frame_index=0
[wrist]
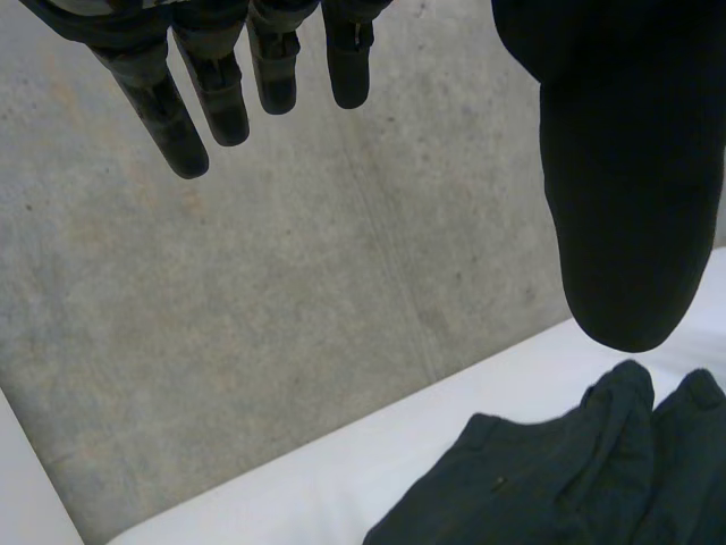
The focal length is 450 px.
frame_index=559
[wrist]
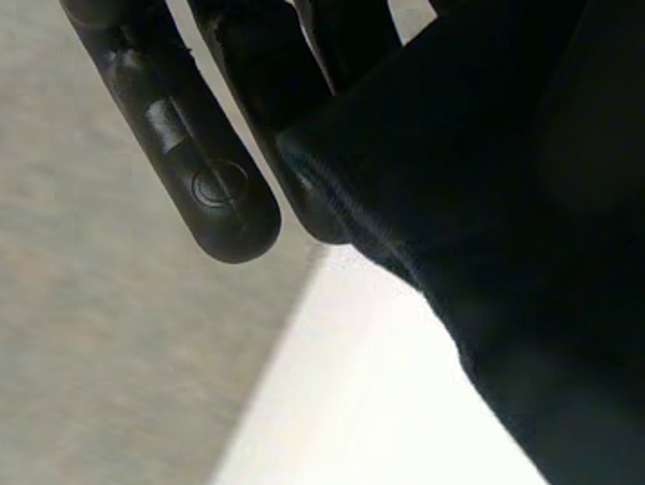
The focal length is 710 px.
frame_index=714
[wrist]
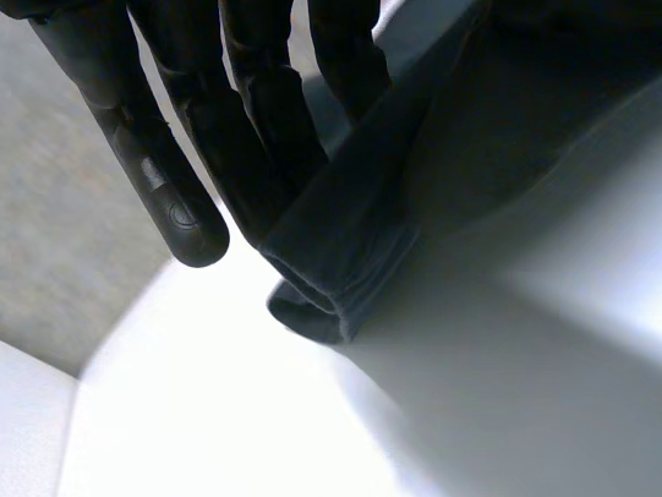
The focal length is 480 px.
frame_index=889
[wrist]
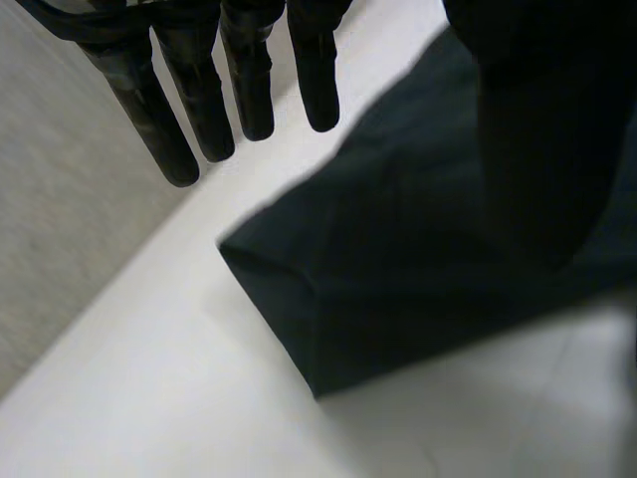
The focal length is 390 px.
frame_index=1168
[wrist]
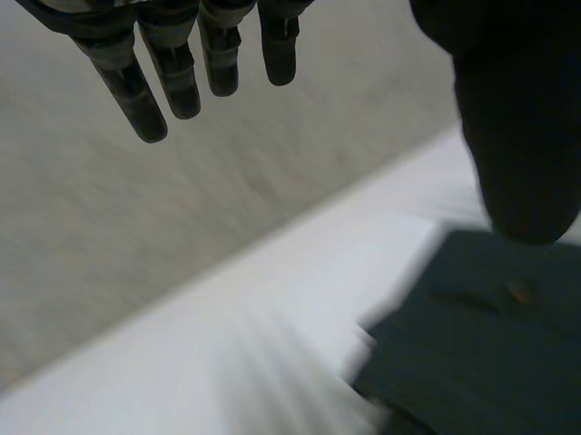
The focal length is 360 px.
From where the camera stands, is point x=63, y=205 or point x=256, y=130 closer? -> Point x=63, y=205
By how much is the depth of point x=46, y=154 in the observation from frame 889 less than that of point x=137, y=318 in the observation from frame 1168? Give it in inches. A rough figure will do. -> 5 in
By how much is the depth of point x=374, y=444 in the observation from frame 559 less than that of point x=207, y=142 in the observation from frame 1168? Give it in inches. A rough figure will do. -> 10 in
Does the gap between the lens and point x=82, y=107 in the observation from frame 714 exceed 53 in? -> No
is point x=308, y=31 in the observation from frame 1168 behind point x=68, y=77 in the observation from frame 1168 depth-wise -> Yes
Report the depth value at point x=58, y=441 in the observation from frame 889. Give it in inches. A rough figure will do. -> 12 in
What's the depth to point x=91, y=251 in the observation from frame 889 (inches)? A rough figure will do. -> 21 in
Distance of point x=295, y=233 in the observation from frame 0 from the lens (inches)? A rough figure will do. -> 26 in
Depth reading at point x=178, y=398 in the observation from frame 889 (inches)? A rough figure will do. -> 10 in
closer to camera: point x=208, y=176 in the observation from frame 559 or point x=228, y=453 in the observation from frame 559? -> Point x=208, y=176 in the observation from frame 559
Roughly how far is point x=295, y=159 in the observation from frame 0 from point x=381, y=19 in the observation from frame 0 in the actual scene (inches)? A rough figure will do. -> 10 in
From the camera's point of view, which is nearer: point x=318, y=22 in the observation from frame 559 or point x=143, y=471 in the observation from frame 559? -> Point x=318, y=22 in the observation from frame 559
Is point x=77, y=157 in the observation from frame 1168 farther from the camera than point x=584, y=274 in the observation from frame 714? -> Yes
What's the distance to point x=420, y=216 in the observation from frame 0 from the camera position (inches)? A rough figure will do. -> 28 in
